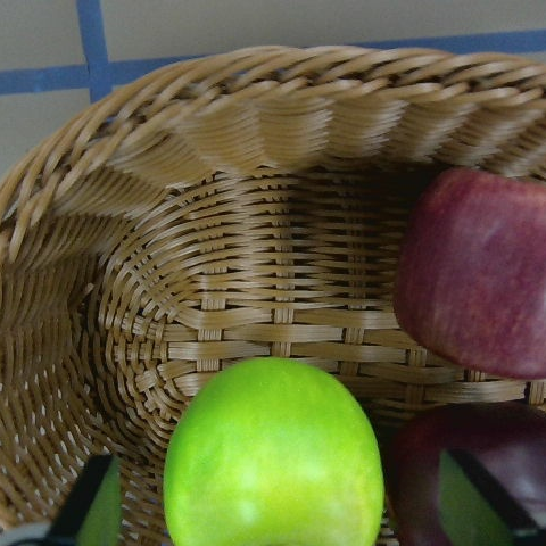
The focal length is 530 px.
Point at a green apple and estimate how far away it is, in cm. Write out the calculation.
Pixel: (273, 460)
Edges: (167, 451), (378, 451)
Size in the image = 378 − 167 = 211 px
True size ≈ 7.5 cm
Distance = focal length × true size / size in the image = 530 × 7.5 / 211 = 18.8 cm
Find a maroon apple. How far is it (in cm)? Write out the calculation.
Pixel: (496, 290)
Edges: (483, 371), (524, 181)
Size in the image = √((524 − 483)² + (371 − 181)²) = 194 px
True size ≈ 6.7 cm
Distance = focal length × true size / size in the image = 530 × 6.7 / 194 = 18.3 cm
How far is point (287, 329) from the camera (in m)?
0.240
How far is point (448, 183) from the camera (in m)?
0.189
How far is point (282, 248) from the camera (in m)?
0.234
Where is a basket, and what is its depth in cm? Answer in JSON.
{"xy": [209, 222], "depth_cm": 22.8}
